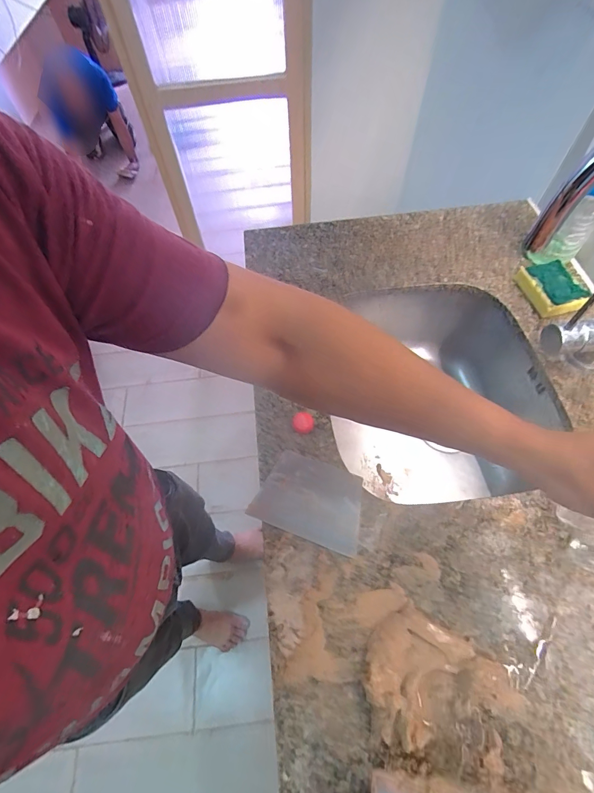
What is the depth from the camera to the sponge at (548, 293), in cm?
59.3
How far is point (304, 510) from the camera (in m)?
0.466
